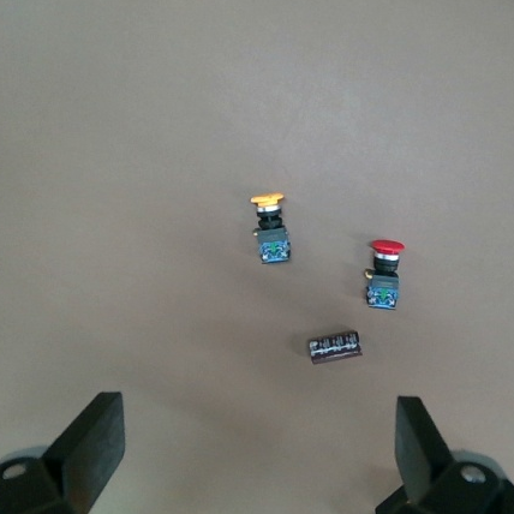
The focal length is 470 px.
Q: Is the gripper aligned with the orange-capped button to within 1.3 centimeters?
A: no
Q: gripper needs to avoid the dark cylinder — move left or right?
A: left
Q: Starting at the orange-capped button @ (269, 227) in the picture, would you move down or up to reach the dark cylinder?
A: down
